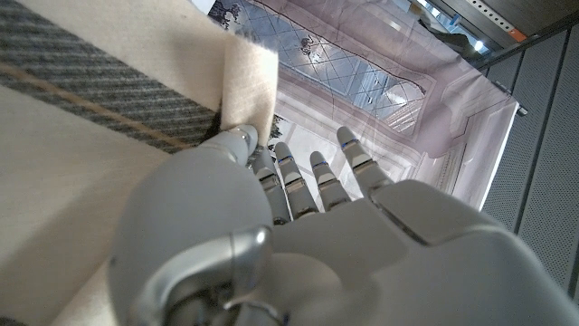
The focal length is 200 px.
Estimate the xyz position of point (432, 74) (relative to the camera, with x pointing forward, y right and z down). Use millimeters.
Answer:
(519, 381, -221)

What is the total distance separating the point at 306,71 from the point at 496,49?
1717 mm

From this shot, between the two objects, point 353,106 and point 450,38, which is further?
point 450,38

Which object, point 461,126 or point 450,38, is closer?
point 461,126

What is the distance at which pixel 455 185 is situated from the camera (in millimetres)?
507

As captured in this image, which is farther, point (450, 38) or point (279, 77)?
point (450, 38)

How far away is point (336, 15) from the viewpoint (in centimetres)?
49.7

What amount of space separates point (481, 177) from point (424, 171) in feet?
0.51

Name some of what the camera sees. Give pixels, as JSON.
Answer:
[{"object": "scarf", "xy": [90, 163]}]

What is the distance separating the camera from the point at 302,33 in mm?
488

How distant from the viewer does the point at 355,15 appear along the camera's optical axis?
49.8cm

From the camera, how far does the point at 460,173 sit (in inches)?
20.16

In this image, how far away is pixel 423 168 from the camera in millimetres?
507

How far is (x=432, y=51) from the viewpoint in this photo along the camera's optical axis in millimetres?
524

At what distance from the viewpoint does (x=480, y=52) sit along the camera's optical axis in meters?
1.42

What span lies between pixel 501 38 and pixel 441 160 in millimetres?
1468

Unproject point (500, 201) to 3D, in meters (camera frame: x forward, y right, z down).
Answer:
(1.139, 1.220, 0.172)

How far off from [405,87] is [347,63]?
15.6 centimetres
